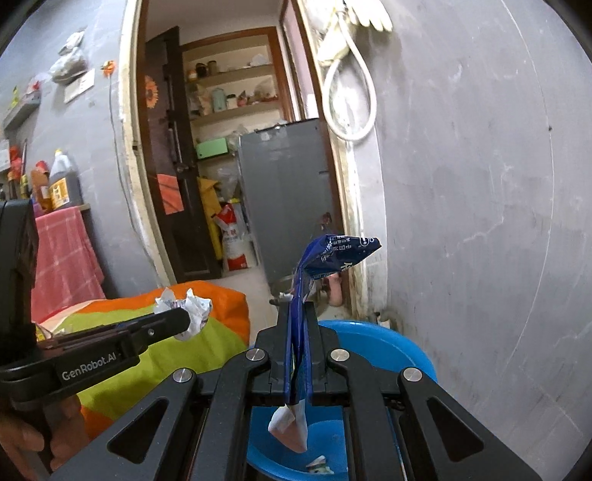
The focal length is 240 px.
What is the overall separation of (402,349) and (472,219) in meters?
0.327

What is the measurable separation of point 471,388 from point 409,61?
86.8cm

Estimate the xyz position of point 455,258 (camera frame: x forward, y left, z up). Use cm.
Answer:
(48.0, -39.1, -4.0)

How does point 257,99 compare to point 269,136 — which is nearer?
point 269,136

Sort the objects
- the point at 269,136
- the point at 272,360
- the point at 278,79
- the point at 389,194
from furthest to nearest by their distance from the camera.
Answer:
1. the point at 278,79
2. the point at 269,136
3. the point at 389,194
4. the point at 272,360

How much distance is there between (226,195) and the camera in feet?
5.630

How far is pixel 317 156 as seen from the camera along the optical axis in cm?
109.9

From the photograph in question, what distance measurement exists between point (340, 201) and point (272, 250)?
474 millimetres

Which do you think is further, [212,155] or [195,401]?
[212,155]

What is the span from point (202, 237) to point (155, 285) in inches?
32.24

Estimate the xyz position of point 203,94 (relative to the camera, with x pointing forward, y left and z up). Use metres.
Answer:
(1.649, 0.799, 1.283)

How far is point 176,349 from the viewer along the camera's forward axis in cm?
21.9

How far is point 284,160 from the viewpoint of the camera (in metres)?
1.075

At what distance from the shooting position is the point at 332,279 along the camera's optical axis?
104.3cm

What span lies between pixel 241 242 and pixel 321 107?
115.2 cm

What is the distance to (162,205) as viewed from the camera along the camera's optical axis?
2.619ft

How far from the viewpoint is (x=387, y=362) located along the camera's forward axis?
0.300 meters

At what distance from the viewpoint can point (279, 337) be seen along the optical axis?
9.0 centimetres

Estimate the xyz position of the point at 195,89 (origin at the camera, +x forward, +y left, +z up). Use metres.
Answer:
(1.591, 0.866, 1.322)

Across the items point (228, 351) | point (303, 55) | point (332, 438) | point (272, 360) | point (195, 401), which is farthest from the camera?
point (303, 55)

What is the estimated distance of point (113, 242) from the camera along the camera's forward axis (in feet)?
2.186

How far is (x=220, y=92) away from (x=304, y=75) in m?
0.789
